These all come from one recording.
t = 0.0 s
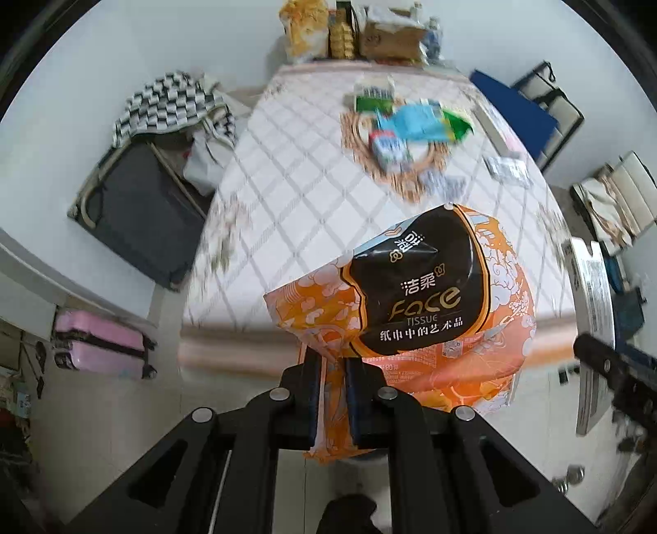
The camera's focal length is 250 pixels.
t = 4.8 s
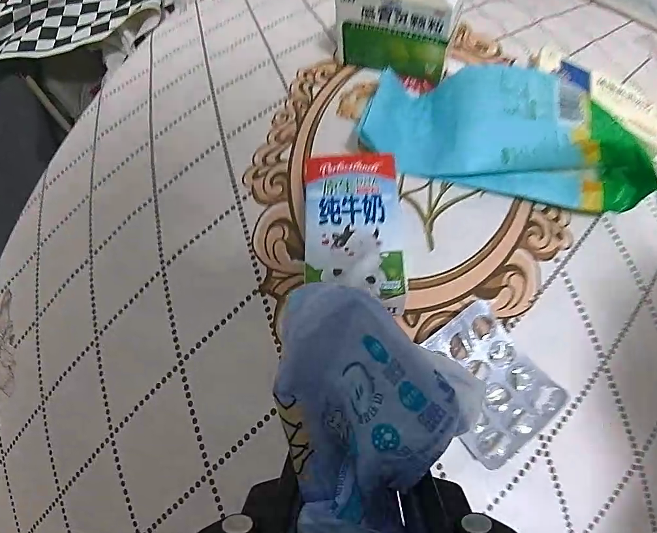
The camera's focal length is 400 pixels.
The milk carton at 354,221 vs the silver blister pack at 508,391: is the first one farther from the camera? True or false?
true

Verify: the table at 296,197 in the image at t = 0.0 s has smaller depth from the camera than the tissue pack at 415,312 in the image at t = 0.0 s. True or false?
false

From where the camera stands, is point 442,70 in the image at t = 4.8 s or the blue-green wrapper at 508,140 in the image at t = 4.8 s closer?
the blue-green wrapper at 508,140 in the image at t = 4.8 s

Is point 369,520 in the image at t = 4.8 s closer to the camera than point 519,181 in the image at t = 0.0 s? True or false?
true

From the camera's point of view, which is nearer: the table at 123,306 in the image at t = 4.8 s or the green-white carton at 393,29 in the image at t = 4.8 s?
the table

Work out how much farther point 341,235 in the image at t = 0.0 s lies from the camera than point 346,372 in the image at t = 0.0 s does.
26.0cm

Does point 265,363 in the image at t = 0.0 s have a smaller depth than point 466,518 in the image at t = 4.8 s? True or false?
false

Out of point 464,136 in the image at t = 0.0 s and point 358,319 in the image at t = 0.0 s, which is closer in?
point 358,319 in the image at t = 0.0 s

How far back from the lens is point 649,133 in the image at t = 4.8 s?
28.0cm

